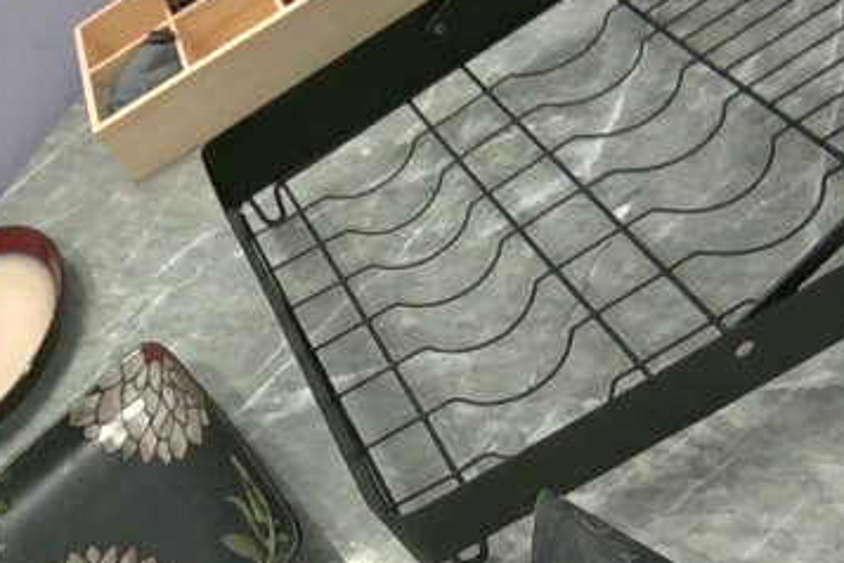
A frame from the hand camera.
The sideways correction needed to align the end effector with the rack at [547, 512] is 1.7 inches to the right.
